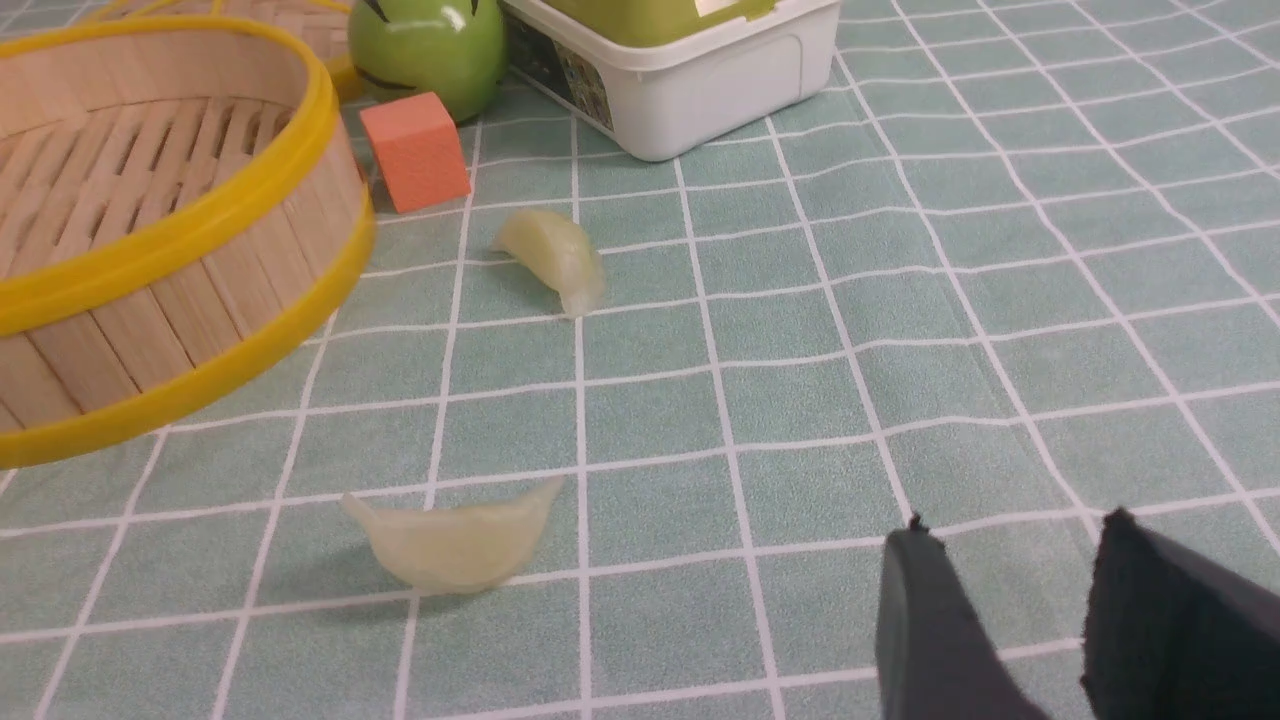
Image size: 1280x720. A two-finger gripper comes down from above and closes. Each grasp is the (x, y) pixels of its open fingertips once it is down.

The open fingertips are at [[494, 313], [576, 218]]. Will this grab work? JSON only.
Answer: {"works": true}

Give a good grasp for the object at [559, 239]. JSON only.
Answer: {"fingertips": [[501, 284], [593, 235]]}

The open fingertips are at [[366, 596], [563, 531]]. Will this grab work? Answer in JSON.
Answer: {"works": false, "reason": "slips"}

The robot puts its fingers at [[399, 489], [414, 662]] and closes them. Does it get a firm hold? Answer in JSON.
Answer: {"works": true}

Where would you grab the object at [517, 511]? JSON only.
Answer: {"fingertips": [[463, 503], [482, 624]]}

